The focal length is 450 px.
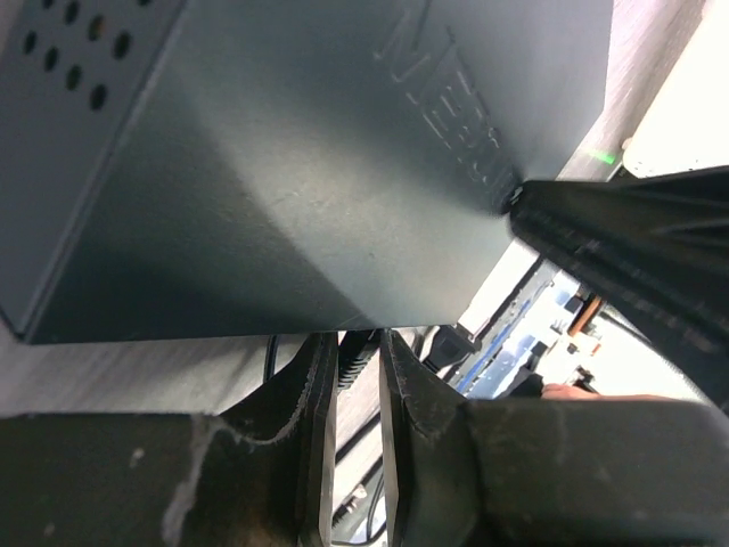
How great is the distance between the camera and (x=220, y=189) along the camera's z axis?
4.9 centimetres

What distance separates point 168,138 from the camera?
41mm

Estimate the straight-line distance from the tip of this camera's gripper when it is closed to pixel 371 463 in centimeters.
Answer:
24.1

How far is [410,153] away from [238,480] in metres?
0.057

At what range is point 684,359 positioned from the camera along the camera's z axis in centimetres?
10.9

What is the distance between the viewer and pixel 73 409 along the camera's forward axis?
88 mm

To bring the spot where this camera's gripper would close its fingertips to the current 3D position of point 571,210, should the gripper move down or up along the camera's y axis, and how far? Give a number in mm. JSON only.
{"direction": "up", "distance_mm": 37}

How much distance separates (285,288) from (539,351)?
93.2 centimetres

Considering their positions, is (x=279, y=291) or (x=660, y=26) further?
(x=660, y=26)

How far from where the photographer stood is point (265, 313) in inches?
2.83

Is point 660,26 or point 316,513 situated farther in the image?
point 660,26

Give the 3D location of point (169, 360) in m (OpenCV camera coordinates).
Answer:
(-0.045, 0.019, 0.101)

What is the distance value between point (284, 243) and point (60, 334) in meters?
0.029

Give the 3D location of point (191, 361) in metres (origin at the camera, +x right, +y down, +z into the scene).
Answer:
(-0.042, 0.021, 0.108)

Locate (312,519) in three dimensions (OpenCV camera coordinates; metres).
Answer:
(-0.008, 0.037, 0.068)

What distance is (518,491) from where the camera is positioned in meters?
0.030

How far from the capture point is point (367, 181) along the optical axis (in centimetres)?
7.1

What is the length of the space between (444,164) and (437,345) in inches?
6.57

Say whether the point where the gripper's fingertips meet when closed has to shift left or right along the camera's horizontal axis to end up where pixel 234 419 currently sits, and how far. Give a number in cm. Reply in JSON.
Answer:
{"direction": "left", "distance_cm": 1.8}

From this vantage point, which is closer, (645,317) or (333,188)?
(333,188)

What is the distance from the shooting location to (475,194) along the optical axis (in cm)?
11.9

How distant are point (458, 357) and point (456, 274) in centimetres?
10.8

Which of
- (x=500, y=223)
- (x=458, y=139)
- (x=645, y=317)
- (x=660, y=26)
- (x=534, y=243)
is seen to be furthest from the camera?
(x=660, y=26)

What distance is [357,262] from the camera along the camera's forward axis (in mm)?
86

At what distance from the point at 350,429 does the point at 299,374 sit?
6.51 inches

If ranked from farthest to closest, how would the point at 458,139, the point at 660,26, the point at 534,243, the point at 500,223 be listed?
1. the point at 660,26
2. the point at 500,223
3. the point at 534,243
4. the point at 458,139

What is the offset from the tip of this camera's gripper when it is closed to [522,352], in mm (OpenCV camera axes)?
(282, 118, 645)
